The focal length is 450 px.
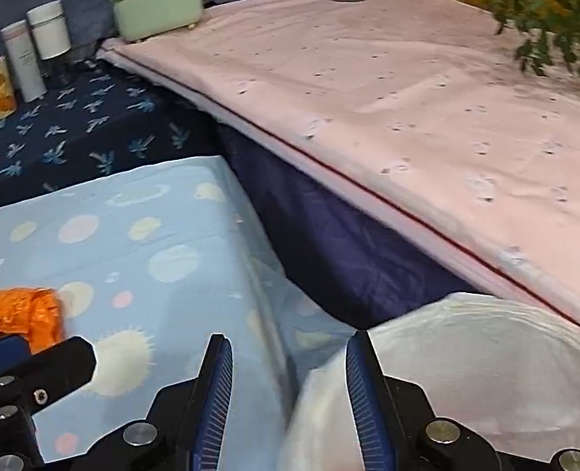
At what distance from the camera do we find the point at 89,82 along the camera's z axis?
91.0cm

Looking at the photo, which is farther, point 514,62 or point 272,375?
point 514,62

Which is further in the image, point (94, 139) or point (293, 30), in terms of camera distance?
point (293, 30)

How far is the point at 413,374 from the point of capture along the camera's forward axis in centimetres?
33.3

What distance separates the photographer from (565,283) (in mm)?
286

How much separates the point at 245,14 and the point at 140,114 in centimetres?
36.5

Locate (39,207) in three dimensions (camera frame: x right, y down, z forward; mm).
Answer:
(-308, -35, 490)

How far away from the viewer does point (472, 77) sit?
1.873ft

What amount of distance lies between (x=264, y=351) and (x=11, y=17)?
3.101 feet

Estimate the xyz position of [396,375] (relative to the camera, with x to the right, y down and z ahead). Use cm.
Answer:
(8.1, 10.6, 32.3)

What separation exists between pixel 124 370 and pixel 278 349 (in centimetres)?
12.4

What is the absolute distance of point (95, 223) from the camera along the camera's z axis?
0.45m

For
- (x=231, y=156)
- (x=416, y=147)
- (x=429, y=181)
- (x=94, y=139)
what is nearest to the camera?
(x=429, y=181)

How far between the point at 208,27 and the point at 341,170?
0.62 m

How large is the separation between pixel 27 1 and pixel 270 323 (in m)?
0.91

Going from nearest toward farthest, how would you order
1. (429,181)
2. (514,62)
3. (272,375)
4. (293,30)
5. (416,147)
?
1. (272,375)
2. (429,181)
3. (416,147)
4. (514,62)
5. (293,30)

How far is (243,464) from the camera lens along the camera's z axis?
25.3 centimetres

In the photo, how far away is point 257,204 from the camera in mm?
891

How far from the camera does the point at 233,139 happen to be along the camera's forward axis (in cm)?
87.2

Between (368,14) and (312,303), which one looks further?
(368,14)

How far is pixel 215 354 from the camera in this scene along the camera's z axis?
10.9 cm

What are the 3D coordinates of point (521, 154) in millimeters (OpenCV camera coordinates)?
(245, -86, 425)

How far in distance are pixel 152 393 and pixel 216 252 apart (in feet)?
0.49
